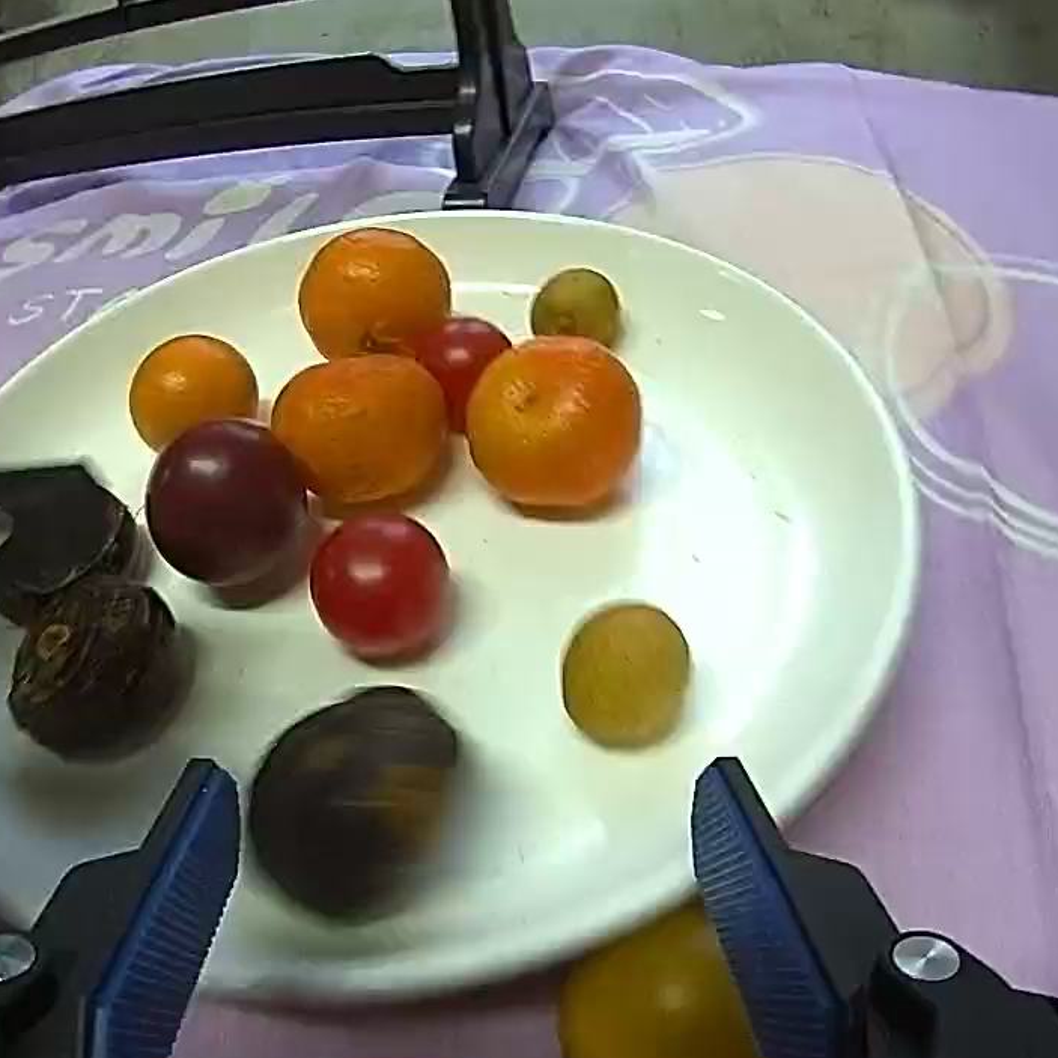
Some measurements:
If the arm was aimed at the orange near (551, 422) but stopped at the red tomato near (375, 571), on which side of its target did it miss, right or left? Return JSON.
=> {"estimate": "left"}
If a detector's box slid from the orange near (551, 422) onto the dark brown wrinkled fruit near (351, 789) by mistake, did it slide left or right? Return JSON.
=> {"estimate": "left"}
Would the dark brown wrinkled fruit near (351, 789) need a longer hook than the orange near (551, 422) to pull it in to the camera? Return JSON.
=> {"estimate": "no"}
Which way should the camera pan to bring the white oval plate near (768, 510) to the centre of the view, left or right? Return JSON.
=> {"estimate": "right"}
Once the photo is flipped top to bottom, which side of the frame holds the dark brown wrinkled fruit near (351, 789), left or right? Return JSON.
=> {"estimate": "left"}
